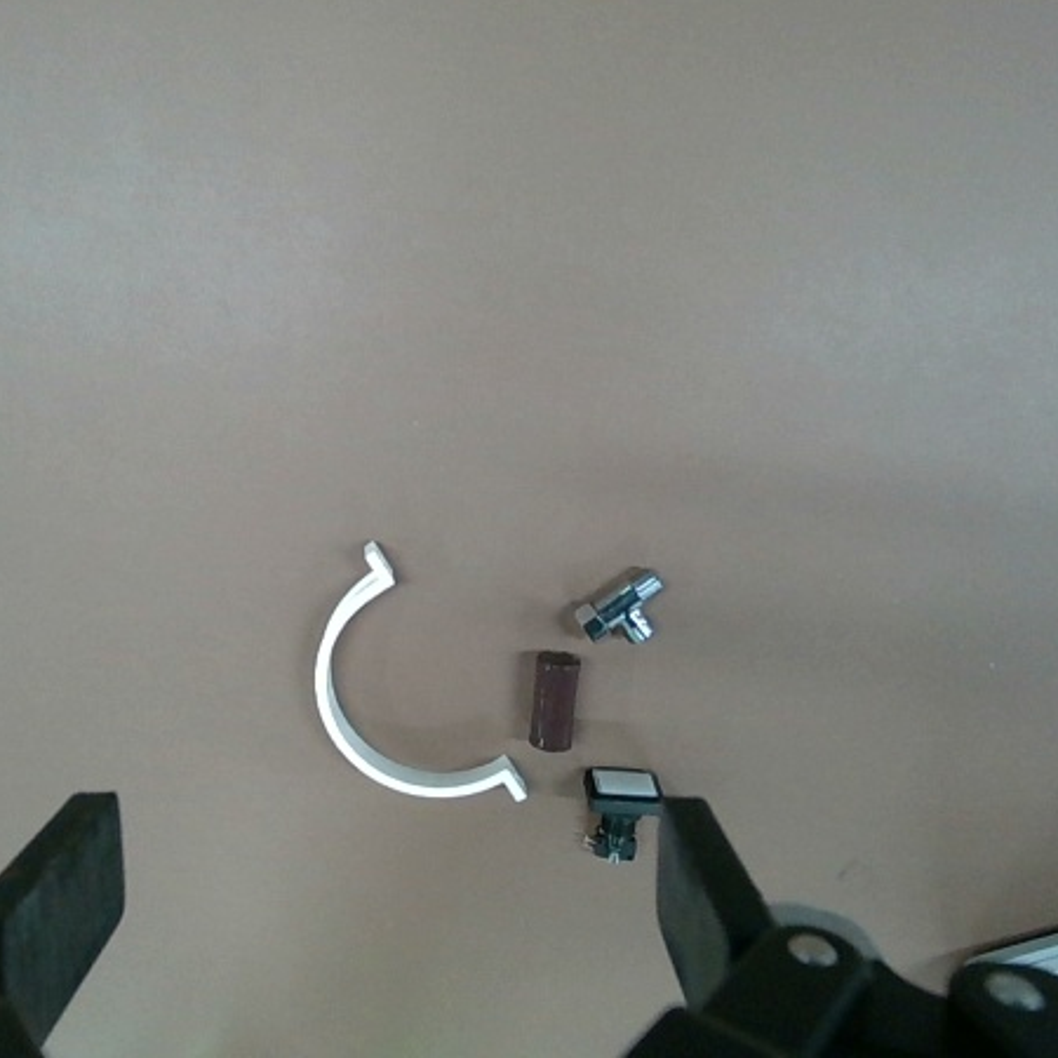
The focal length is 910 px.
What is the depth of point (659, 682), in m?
0.619
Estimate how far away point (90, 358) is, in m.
0.577
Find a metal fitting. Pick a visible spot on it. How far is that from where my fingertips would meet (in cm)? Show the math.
Where the fingertips would meet: at (389, 848), depth ≈ 16.4 cm
Metal fitting: at (619, 610), depth ≈ 58.9 cm
Forward = object depth - fingertip depth = 58.9 - 16.4 = 42.5 cm
Right of the fingertips ≈ 12.2 cm
Down from the fingertips ≈ 0.6 cm
Distance = sqrt(forward^2 + right^2 + down^2) = sqrt(42.5^2 + 12.2^2 + 0.6^2) = 44.2 cm
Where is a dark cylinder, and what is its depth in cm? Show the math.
Location: (558, 671)
Edges: (551, 751), (558, 653)
Apparent span = sqrt((558 - 551)^2 + (751 - 653)^2) = 98 px
Actual span ≈ 6.5 cm
Distance from the camera = focal length * actual span / apparent span = 910 * 6.5 / 98 = 60.4 cm
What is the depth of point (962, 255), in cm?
57.3
